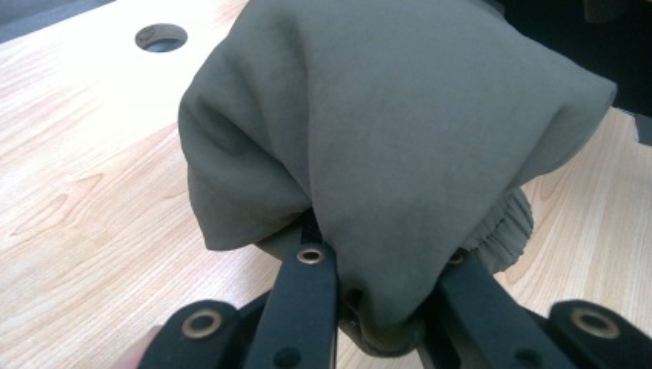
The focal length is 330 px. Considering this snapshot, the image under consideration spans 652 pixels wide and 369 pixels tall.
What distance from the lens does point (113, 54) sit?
0.313 metres

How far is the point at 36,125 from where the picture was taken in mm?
258

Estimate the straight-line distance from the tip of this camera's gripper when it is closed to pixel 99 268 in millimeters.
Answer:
181

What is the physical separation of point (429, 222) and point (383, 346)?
32 millimetres

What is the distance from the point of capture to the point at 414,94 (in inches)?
2.72

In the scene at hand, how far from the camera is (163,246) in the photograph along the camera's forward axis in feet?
0.711

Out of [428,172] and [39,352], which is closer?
[428,172]

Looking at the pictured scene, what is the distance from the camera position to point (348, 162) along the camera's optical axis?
0.237 ft

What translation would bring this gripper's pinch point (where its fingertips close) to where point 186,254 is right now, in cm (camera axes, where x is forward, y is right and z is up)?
(10.2, -10.0, -3.8)

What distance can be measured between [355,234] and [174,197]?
0.661 feet

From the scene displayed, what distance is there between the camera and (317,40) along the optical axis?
0.242 ft

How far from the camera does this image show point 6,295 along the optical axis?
0.624ft

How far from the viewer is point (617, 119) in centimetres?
35.0

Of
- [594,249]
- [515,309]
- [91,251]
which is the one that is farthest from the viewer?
[594,249]

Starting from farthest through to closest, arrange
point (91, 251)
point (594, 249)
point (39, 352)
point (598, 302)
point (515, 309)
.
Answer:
point (594, 249) > point (598, 302) > point (91, 251) > point (39, 352) > point (515, 309)

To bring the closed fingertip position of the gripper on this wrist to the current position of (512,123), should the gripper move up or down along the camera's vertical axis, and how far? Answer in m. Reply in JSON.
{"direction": "up", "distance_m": 0.020}

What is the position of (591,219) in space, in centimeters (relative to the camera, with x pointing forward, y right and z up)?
(27.2, 21.7, -2.9)

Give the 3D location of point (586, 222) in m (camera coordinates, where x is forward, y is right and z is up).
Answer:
(0.269, 0.212, -0.031)

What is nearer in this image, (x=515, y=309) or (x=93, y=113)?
(x=515, y=309)

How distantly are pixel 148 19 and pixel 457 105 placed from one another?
1.273 feet

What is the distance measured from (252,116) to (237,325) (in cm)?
4.9

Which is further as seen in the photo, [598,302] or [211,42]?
[211,42]

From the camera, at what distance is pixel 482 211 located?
0.066 meters

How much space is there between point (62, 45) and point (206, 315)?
372 millimetres

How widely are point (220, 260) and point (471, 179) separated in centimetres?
18.6

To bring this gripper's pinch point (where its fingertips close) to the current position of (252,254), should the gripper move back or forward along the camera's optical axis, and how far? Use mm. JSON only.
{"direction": "forward", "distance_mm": 108}

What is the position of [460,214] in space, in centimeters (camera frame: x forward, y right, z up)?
(6.6, 2.7, -0.6)
